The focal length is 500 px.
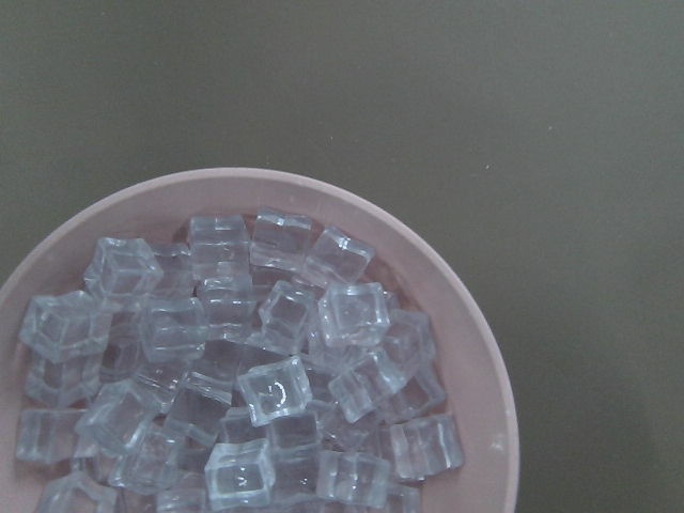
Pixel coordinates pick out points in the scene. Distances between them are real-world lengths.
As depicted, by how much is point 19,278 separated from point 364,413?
140mm

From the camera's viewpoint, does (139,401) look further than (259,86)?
No

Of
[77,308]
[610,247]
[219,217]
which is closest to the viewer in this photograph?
[77,308]

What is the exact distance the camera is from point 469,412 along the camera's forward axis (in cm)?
20.6

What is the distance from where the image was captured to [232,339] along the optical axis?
22.2 cm

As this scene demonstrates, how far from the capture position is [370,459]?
0.704ft

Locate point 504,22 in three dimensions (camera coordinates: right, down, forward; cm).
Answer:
(9.2, -13.5, 28.2)

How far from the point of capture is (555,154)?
0.278 meters

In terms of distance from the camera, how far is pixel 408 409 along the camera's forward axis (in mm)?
219

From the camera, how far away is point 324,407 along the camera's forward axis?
218 millimetres

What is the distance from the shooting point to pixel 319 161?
27.9cm

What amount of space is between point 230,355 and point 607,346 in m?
0.202

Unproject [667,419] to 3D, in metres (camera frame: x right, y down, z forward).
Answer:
(0.178, 0.088, 0.271)

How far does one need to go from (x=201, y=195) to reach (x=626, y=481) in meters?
0.266

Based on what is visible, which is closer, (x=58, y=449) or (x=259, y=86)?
(x=58, y=449)

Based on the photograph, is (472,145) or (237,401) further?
(472,145)

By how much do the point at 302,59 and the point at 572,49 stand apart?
15.3 centimetres

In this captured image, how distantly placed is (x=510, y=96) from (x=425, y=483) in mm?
208

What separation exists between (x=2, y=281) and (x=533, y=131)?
0.308m

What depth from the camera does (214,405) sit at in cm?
22.3

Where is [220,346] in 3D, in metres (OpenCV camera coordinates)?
(-0.054, 0.039, 0.221)

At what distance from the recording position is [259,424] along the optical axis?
0.208 meters

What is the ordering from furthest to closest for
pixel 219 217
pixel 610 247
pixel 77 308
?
pixel 610 247, pixel 219 217, pixel 77 308
